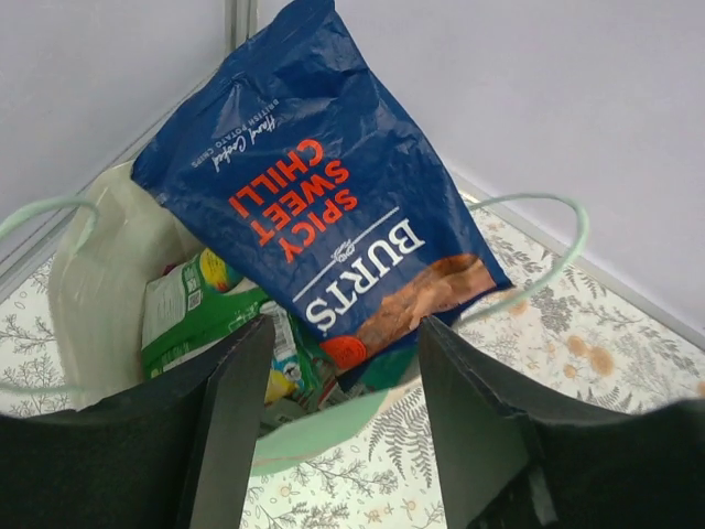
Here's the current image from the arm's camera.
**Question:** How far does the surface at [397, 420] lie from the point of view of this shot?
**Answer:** 48.0 centimetres.

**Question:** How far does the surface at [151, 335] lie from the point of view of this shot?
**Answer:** 29.2 centimetres.

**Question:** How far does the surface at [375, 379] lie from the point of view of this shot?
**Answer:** 24.8 centimetres.

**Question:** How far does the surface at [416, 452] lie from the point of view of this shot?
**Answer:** 47.3 centimetres.

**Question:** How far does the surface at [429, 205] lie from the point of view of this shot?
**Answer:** 23.0 centimetres.

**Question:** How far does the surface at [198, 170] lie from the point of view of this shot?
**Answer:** 20.6 centimetres.

